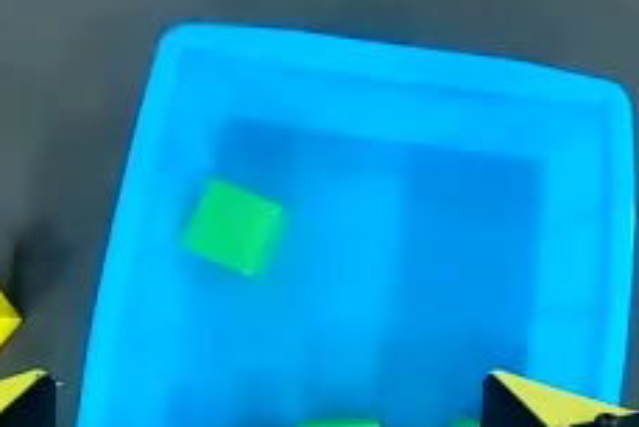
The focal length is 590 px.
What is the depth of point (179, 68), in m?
0.201
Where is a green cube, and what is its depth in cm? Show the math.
Pixel: (235, 224)
Edge pixels: (196, 211), (275, 246)
Span in pixels = √((275 − 196)² + (246 − 211)²) = 86 px
Physical span ≈ 3.3 cm
Depth = focal length × physical span / span in pixels = 590 × 3.3 / 86 = 22.6 cm
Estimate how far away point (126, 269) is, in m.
0.185
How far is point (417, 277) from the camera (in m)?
0.240
